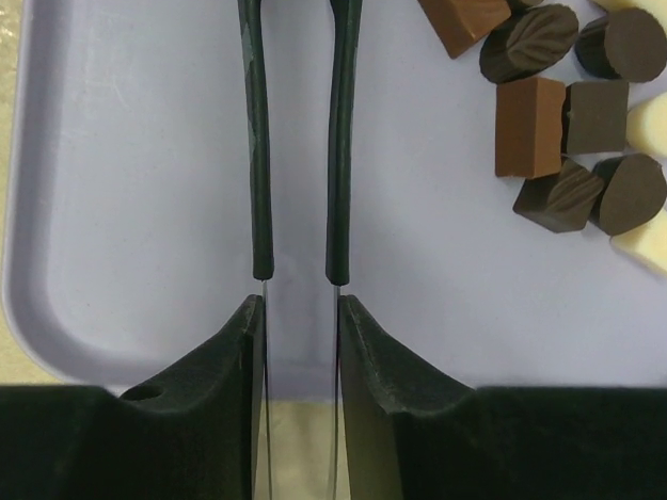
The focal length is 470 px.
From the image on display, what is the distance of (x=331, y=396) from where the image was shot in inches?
7.27

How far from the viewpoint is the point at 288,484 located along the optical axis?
0.192 metres

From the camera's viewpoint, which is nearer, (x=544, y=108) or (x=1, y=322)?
(x=1, y=322)

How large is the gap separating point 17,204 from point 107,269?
1.32 inches

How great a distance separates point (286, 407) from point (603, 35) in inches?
7.33

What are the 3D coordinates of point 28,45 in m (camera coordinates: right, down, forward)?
(-0.090, -0.061, 0.132)

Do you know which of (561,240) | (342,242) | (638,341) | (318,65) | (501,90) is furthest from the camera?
(638,341)

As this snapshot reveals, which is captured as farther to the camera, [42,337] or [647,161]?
[647,161]

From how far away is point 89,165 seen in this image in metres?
0.146

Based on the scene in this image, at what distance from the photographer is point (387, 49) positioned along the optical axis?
16.9cm

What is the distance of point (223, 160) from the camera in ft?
0.521

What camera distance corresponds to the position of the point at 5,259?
0.138 m

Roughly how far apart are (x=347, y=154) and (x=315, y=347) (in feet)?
0.256

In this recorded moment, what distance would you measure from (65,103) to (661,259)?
9.49 inches

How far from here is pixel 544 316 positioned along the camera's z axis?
0.213 m

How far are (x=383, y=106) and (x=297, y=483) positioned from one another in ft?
0.514

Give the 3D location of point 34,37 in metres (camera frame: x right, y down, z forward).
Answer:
(-0.090, -0.064, 0.133)

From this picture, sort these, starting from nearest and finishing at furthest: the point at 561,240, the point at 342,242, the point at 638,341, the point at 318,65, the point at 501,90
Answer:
the point at 342,242 → the point at 318,65 → the point at 501,90 → the point at 561,240 → the point at 638,341

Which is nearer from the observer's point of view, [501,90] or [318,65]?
[318,65]

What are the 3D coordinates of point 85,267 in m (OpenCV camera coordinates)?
(-0.083, 0.006, 0.151)

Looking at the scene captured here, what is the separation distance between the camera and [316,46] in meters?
0.162

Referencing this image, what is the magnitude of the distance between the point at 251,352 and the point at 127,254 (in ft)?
0.261

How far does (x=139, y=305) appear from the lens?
6.23 inches
